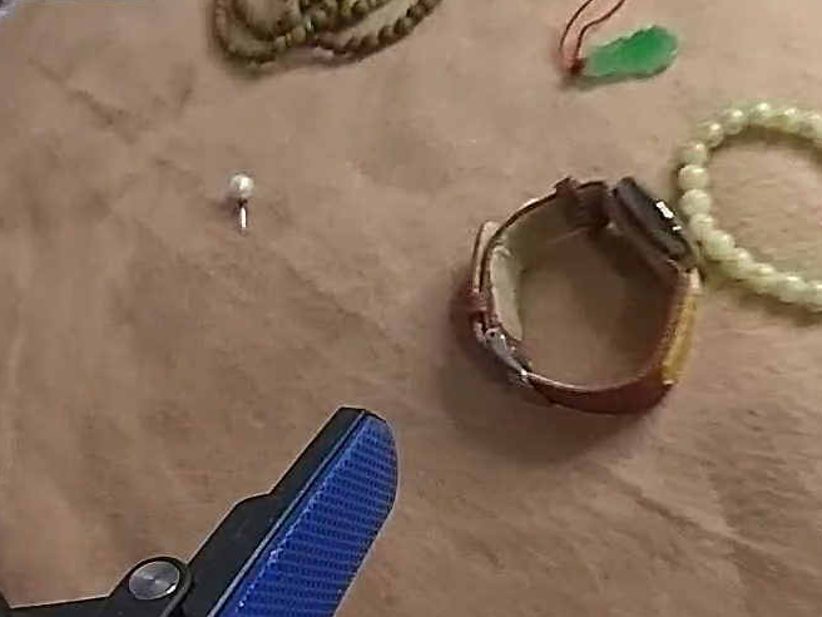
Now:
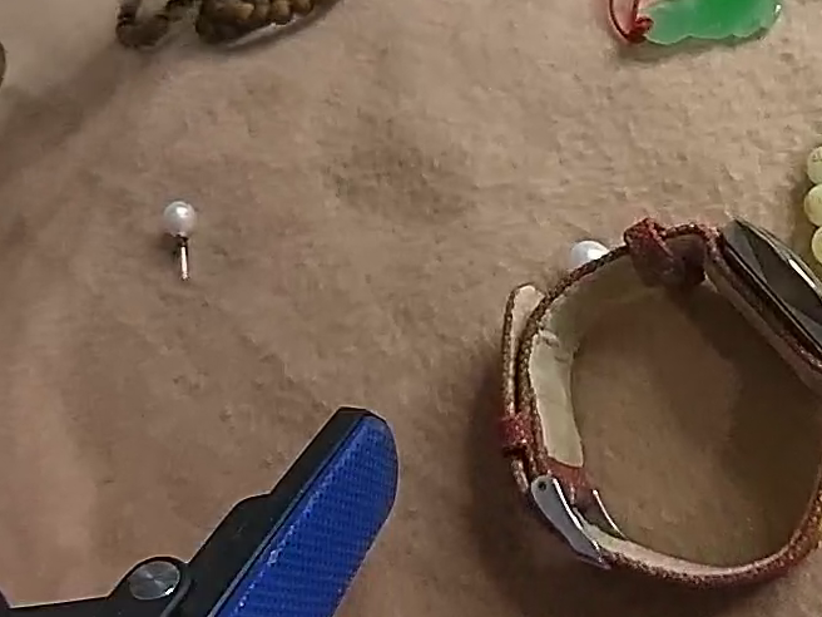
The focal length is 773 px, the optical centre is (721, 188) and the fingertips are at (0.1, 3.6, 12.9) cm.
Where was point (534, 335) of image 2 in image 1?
[494, 248]
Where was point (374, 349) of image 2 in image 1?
[384, 271]
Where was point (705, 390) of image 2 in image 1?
[605, 297]
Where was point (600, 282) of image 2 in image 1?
[539, 219]
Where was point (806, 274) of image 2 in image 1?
[666, 210]
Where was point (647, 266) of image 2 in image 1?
[569, 209]
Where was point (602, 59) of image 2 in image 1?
[551, 85]
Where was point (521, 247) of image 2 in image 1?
[490, 206]
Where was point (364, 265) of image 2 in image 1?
[379, 218]
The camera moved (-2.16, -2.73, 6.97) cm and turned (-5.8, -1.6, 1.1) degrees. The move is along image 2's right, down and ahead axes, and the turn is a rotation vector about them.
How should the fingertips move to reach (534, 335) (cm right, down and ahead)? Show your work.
In image 1: (494, 248)
Lens distortion: small
Corrected for the turn = (494, 248) rotated by (5.8, 1.6, -1.1) degrees = (518, 174)
Shift in y = 174 - 335 = -161 px
Pixels from centre = 174 - 188 = -14 px
Depth = (focal length × move down - pixels from centre × move ahead) / shift = (773 × (-2.73) - (-14) × 6.97) / (-161) = (-2110.29 - (-97.58)) / (-161) = -2012.71 / (-161) = 12.5 cm
Right of the camera = (x - centre x) × depth / focal length = (534 - 721) × 12.5 / 773 = -3.0 cm
Down from the camera = (y - centre y) × depth / focal length = (335 - 188) × 12.5 / 773 = 2.4 cm
From the fingertips = (right, down, depth) - fingertips = (-3.0, 2.4, 12.5) - (0.1, 3.6, 12.9) = (-3.1, -1.2, -0.4) cm
Between the fingers? maybe
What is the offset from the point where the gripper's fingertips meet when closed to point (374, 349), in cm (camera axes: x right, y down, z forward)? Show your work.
In image 1: (384, 271)
Lens distortion: large, but it has little effect on this depth
Corrected for the turn = (384, 271) rotated by (5.8, 1.6, -1.1) degrees = (412, 198)
Shift in y = 198 - 349 = -151 px
Pixels from centre = 198 - 188 = 10 px
Depth = (focal length × move down - pixels from centre × move ahead) / shift = (773 × (-2.73) - 10 × 6.97) / (-151) = (-2110.29 - 69.7) / (-151) = -2179.99 / (-151) = 14.4 cm
Right of the camera ≈ -7.1 cm
Down from the camera ≈ 3.3 cm
From the fingertips = (right, down, depth) - fingertips = (-7.1, 3.3, 14.4) - (0.1, 3.6, 12.9) = (-7.2, -0.3, 1.5) cm
Between the fingers? no
